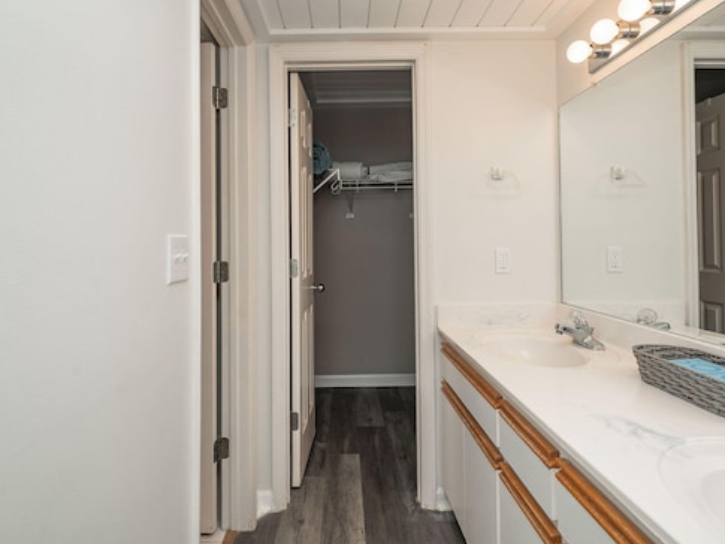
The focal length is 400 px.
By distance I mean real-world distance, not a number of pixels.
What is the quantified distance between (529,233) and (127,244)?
165 centimetres

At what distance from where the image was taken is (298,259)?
6.51ft

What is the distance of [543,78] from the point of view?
5.99 ft

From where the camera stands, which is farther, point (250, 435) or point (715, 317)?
point (250, 435)

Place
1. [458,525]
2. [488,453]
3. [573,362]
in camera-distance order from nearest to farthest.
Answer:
[488,453], [573,362], [458,525]

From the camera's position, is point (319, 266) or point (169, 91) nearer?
point (169, 91)

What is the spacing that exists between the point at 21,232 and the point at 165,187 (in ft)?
1.31

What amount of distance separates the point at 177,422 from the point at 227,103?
134cm

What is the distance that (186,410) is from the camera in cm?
105

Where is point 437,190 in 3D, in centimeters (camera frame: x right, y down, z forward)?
(36, -39, 186)

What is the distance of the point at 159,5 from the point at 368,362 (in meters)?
3.06

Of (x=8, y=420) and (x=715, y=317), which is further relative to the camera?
(x=715, y=317)

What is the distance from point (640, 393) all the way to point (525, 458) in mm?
345

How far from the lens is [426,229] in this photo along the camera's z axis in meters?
1.85

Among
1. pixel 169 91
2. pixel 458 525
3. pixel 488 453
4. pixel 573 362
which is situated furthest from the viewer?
pixel 458 525

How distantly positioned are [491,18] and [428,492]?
7.15 feet

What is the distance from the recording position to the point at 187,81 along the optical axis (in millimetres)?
1052

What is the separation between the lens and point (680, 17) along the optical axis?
114cm

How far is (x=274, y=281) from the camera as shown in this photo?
1.89 metres

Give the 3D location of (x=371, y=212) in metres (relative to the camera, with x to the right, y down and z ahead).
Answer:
(0.09, -0.53, 3.50)

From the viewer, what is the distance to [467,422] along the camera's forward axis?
1438mm

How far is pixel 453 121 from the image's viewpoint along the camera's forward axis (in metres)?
1.85

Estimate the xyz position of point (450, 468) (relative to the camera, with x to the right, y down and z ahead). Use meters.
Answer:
(0.39, 0.85, 1.70)
